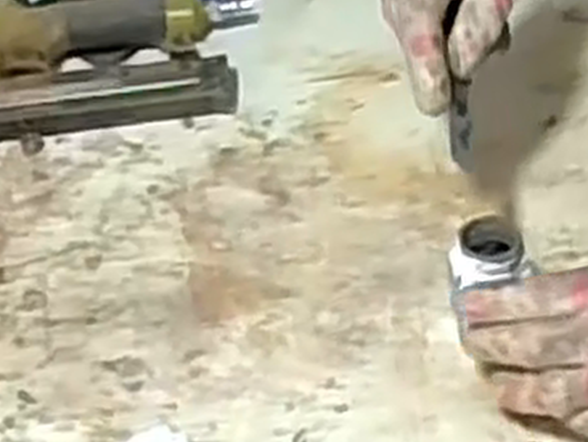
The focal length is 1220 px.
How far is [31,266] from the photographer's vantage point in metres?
0.741

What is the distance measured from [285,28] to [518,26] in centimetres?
17.0

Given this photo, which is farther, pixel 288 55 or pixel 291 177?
pixel 288 55

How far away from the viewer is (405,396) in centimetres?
62.6

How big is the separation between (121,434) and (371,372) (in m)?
0.132

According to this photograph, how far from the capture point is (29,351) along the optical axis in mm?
691

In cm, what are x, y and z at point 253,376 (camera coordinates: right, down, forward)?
(-2.1, 8.3, 65.3)

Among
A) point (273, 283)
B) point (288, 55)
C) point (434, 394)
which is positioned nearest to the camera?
point (434, 394)

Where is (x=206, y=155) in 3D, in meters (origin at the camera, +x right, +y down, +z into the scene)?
(-0.056, -0.043, 0.794)

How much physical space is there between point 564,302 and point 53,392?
28.3 centimetres

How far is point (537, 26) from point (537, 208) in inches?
8.54

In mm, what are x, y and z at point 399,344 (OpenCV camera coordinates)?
(56, 66, 651)

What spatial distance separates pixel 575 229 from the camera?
694mm

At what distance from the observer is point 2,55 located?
85.8 cm

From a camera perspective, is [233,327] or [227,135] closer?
[233,327]

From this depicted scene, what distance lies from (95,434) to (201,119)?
0.256m

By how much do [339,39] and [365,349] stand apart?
298 mm

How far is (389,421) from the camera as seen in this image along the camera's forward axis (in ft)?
2.017

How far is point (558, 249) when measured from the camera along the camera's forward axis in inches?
27.15

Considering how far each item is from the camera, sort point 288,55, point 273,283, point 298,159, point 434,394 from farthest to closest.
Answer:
1. point 288,55
2. point 298,159
3. point 273,283
4. point 434,394

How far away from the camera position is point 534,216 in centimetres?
71.0

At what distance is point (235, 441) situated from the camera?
24.54 inches

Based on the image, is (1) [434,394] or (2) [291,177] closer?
(1) [434,394]
